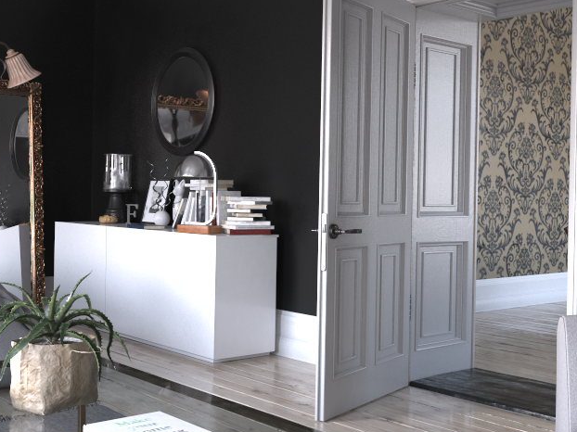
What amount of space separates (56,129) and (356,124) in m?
4.25

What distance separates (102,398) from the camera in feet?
7.98

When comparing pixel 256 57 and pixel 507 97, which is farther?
pixel 507 97

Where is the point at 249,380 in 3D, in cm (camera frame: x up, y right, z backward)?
(-103, -25, -520)

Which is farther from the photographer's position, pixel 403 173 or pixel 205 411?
pixel 403 173

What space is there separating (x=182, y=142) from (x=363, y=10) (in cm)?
275

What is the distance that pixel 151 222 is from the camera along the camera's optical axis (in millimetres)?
7142

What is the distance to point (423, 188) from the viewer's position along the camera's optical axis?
17.6 ft

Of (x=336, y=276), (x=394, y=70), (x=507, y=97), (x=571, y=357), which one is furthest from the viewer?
(x=507, y=97)

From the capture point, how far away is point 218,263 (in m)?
5.59

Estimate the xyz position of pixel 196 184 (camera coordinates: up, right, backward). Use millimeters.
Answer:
(238, -704, -6237)

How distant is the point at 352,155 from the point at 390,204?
56cm

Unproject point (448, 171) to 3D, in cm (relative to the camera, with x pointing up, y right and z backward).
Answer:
(29, 106, -552)

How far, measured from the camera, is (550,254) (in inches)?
376

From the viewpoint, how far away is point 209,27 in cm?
670

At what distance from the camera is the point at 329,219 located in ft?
14.1

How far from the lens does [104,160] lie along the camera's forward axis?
7.39 metres

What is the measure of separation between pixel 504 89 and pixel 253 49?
3618 mm

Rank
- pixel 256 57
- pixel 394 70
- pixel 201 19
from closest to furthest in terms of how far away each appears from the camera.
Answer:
pixel 394 70 → pixel 256 57 → pixel 201 19

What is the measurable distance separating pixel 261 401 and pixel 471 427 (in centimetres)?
116

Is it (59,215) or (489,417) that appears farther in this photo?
(59,215)

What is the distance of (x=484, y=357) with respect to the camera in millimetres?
6195

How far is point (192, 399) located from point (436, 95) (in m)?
3.48
